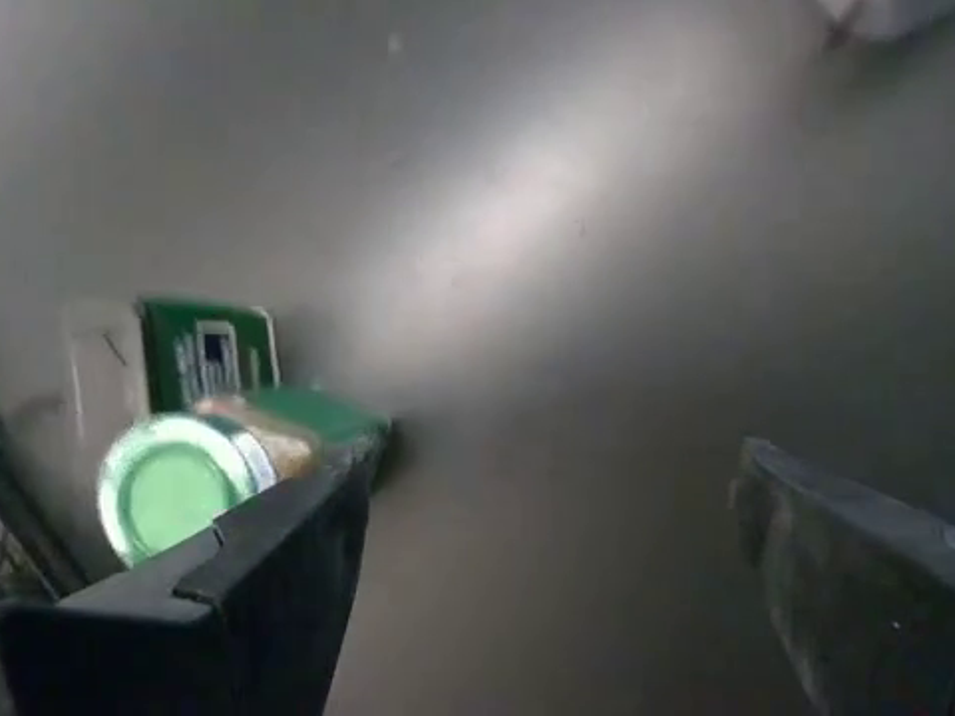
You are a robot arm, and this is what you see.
the green-lidded jar seen at (176, 484) less than 6 cm from the end effector fingertips
(Y/N) N
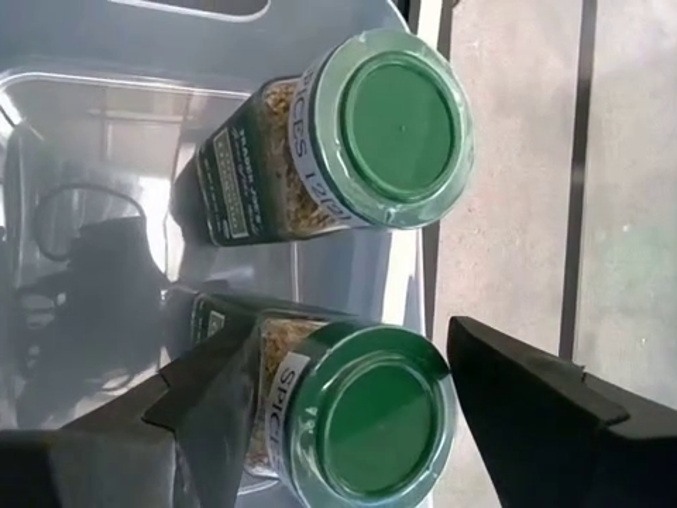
the green jar seen at (344, 409) less than 1 cm from the end effector fingertips
(Y/N) N
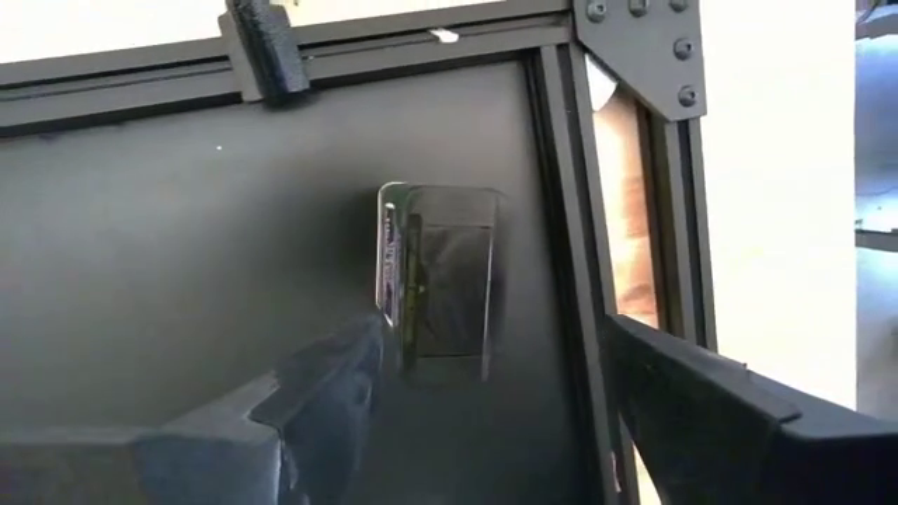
the dark blocky container seen at (438, 281) less than 4 cm from the end effector fingertips
(Y/N) Y
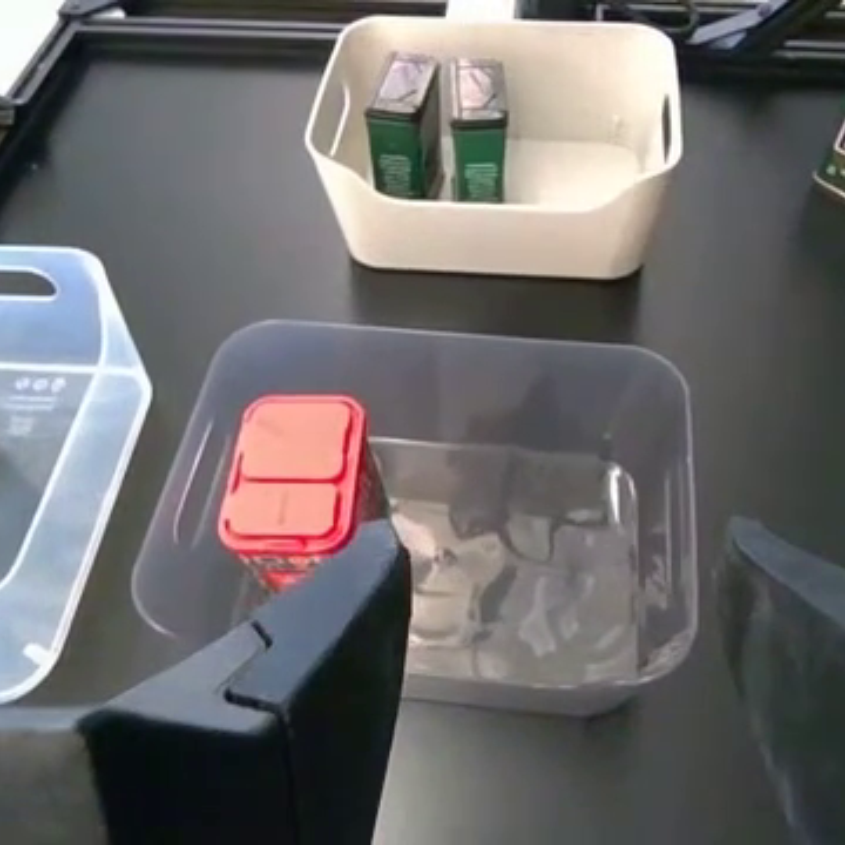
the red-topped tin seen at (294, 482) less than 50 cm from the end effector fingertips
(Y/N) Y
